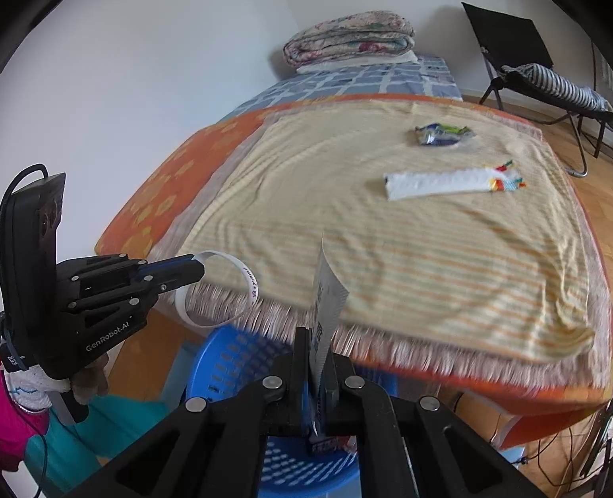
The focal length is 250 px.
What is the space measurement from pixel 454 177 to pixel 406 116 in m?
0.225

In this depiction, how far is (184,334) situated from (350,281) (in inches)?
25.04

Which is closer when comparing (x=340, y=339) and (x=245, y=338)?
(x=340, y=339)

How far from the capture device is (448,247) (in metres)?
0.209

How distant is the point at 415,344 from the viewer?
0.561 feet

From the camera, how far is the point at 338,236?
0.255m

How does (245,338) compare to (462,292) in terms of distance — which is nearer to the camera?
(462,292)

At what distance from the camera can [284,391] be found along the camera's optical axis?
0.232ft

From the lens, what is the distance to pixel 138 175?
728 millimetres

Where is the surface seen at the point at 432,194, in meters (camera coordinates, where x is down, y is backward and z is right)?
(-0.066, -0.256, 0.147)

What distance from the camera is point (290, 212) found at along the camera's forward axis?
0.985ft

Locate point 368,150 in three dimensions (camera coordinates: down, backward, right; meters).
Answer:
(-0.151, -0.343, 0.092)

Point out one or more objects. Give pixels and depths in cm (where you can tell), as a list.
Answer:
- white looped band (219,289)
- blue perforated basket (233,363): 32.8 cm
- grey alcohol-pad packet (328,292)

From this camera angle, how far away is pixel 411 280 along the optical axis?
0.662 feet

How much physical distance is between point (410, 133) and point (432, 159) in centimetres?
8.6

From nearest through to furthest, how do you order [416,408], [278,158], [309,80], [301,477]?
[416,408], [301,477], [278,158], [309,80]

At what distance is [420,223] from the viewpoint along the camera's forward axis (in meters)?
0.235

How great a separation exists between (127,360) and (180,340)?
0.300m
